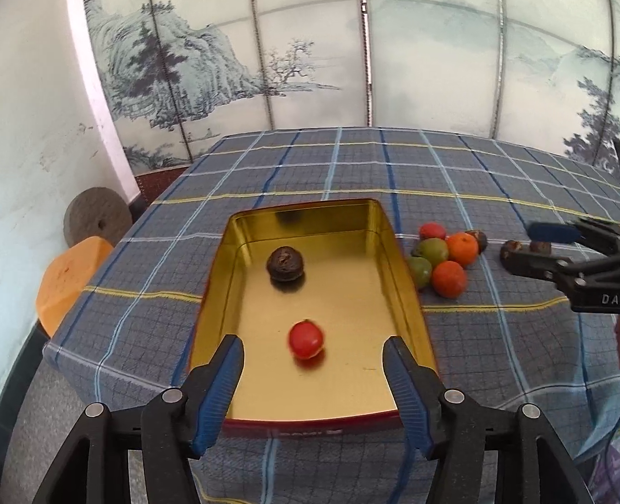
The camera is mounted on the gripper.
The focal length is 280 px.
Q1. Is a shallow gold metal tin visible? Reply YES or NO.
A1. YES.

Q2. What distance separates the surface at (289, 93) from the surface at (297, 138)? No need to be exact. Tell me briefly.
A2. Straight line: 0.58m.

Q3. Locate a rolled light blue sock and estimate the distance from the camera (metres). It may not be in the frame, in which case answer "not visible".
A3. not visible

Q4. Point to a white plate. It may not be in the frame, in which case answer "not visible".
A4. not visible

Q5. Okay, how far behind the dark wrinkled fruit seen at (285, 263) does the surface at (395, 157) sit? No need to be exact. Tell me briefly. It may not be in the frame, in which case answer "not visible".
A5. About 0.22m further away.

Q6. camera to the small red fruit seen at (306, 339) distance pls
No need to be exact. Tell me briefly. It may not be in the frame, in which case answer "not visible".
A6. About 0.22m from the camera.

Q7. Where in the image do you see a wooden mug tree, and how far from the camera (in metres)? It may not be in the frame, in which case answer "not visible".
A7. not visible

